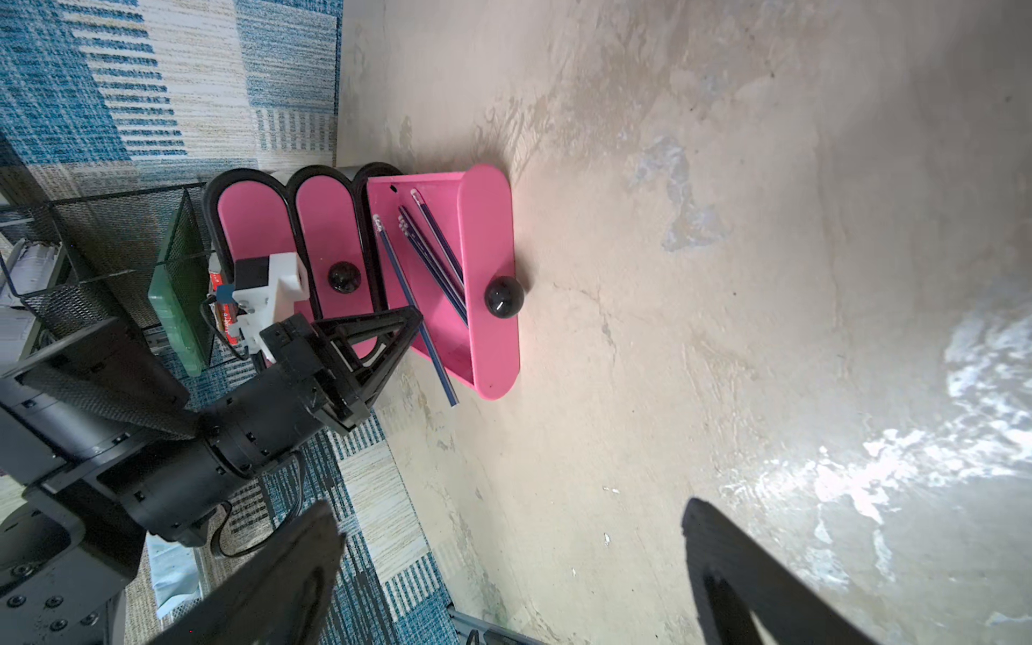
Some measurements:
(1) Along the viewing direction, how far away is the shiny black ball knob near (503, 296) in m? Return JSON.
Solution: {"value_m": 0.270}
(2) Would you mind estimating how wide the shiny black ball knob near (503, 296) is in m? Return JSON.
Solution: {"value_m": 0.030}
